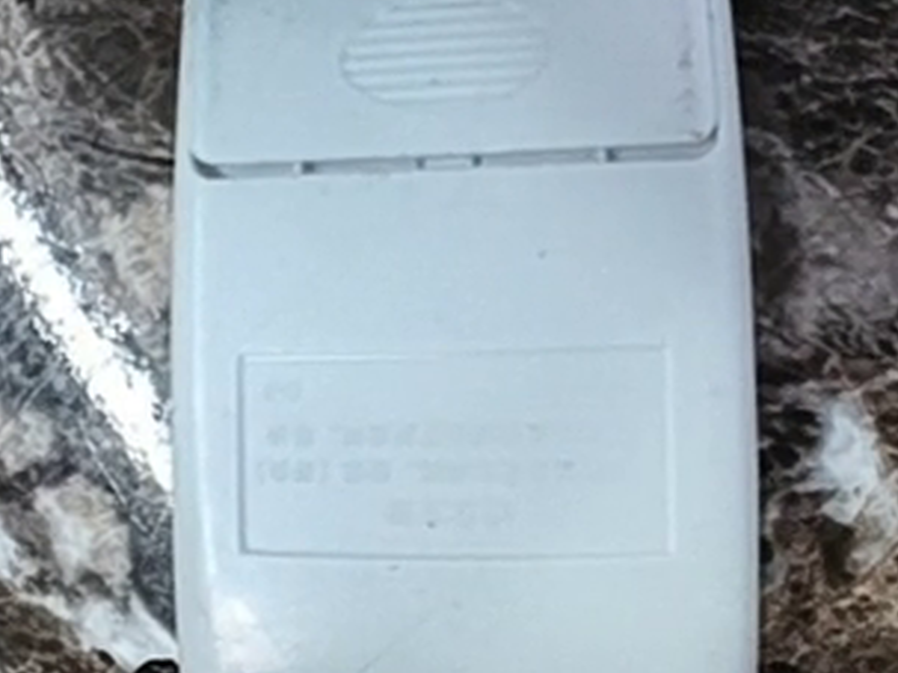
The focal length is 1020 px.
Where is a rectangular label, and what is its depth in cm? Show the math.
Pixel: (531, 452)
Opposite edges: (245, 460), (668, 450)
Size in pixels = sqrt((668 - 245)^2 + (460 - 450)^2) = 423 px
Actual size: about 3.7 cm
Depth = focal length * actual size / size in pixels = 1020 * 3.7 / 423 = 8.9 cm
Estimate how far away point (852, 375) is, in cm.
10.0
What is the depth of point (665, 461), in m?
0.084
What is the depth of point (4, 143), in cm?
11.4
